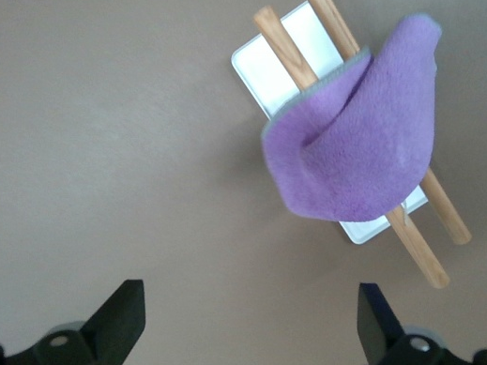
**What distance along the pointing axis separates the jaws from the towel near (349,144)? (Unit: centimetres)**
8 centimetres

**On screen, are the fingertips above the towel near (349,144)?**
no

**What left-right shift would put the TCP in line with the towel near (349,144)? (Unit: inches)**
2 inches right

